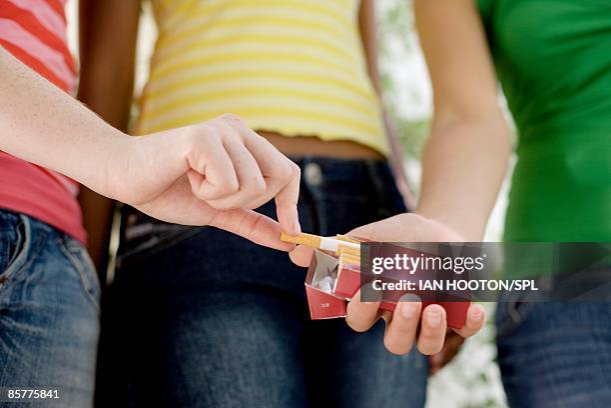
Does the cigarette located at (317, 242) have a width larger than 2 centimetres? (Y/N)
N
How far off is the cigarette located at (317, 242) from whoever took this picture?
63.8 centimetres
